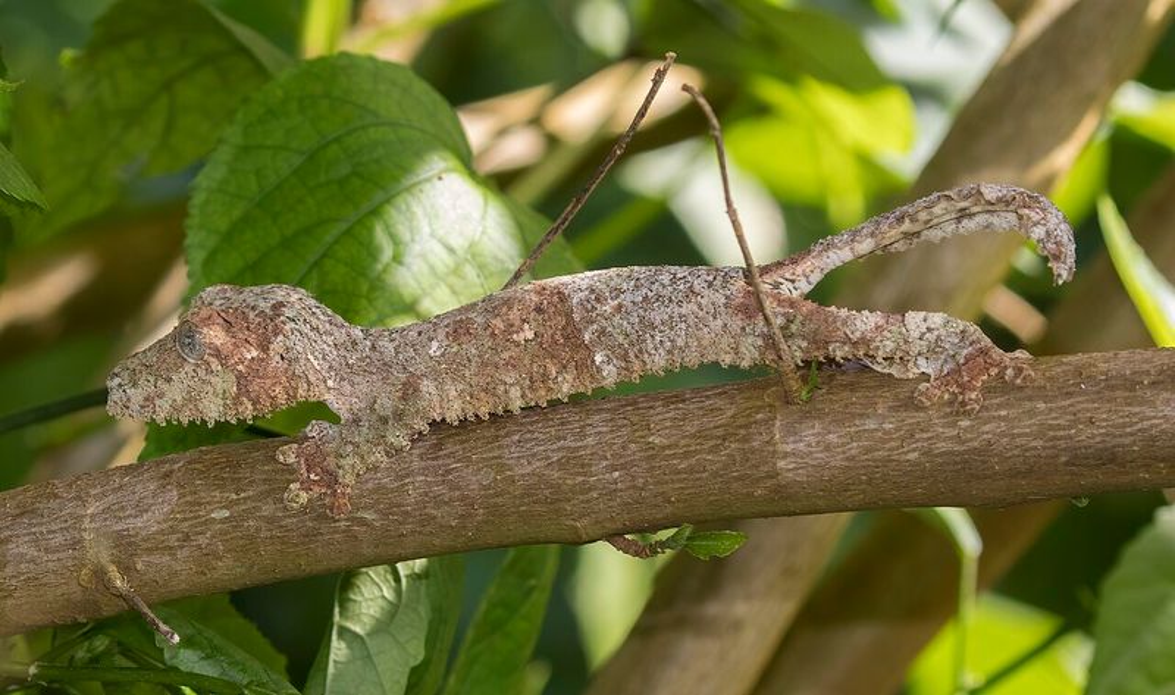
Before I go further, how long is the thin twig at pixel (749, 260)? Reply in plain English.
Maybe 47 mm.

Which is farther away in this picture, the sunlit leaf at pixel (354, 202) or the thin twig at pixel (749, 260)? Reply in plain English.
That's the sunlit leaf.

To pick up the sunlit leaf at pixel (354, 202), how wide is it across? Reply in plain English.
Close to 61 mm.

